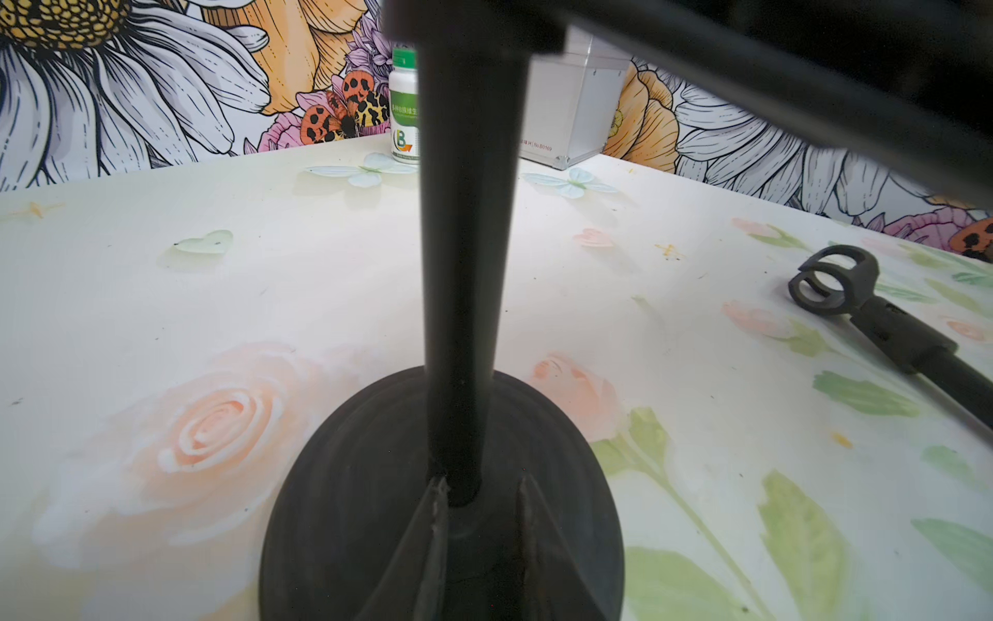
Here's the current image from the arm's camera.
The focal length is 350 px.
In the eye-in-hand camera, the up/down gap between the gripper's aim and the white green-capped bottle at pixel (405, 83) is 11.5 centimeters up.
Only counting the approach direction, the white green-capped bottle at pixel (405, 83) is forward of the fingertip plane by 37.7 centimeters.
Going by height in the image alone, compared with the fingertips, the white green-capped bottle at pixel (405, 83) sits higher.
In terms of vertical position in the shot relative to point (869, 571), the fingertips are further up.
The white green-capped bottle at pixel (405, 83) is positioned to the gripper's left.
